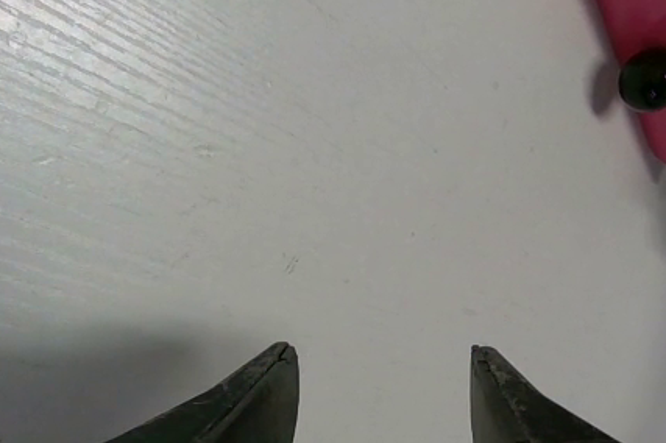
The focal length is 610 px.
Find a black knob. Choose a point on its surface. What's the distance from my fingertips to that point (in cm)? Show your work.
Where the fingertips would meet: at (382, 359), depth ~ 14.9 cm
Black knob: at (651, 81), depth ~ 29.5 cm
Ahead = object depth - fingertip depth = 29.5 - 14.9 = 14.6 cm
Right of the fingertips ~ 12.5 cm
Down from the fingertips ~ -11.7 cm
Straight-line distance = sqrt(ahead**2 + right**2 + down**2) = sqrt(14.6**2 + 12.5**2 + (-11.7)**2) = 22.5 cm
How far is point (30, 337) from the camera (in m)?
0.16
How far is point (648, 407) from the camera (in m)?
0.46
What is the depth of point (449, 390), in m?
0.29
